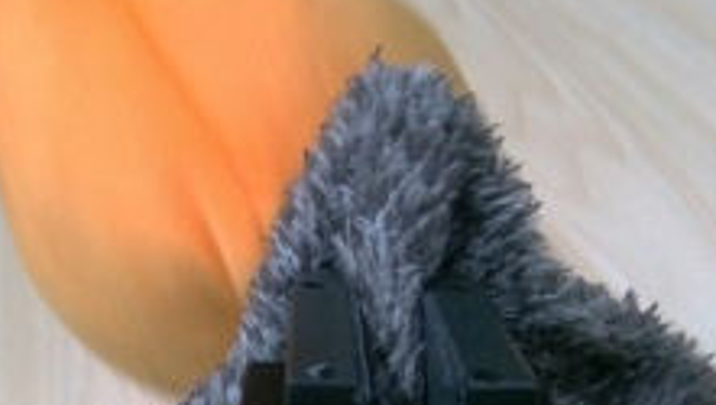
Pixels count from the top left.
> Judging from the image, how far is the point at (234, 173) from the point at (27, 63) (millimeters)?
About 51 mm
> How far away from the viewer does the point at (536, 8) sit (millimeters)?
About 319 mm
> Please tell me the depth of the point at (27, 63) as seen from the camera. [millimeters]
About 140 mm
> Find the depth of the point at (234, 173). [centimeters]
About 12.7 cm
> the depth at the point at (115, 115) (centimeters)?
About 13.7 cm
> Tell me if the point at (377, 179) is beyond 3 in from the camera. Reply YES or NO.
YES
